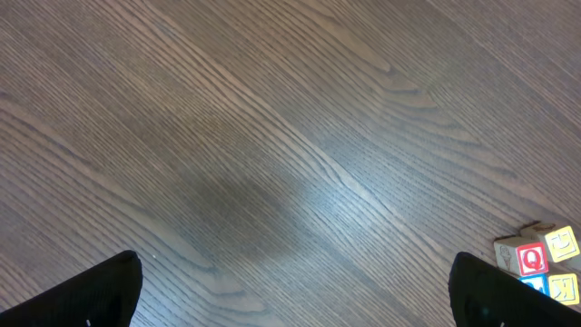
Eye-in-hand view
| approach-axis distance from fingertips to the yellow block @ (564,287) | 6 in |
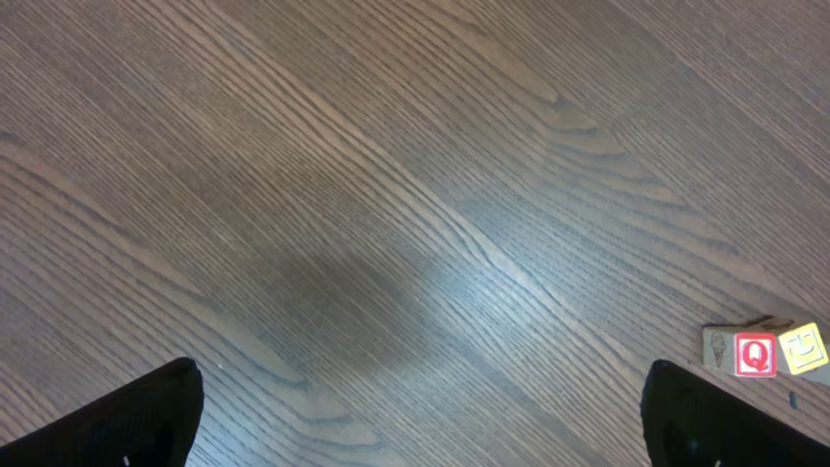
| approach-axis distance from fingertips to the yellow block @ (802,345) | 6 in |
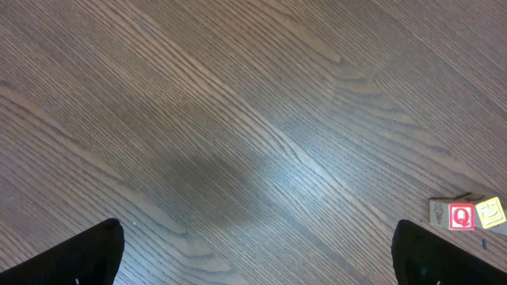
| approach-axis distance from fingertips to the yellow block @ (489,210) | 6 in |
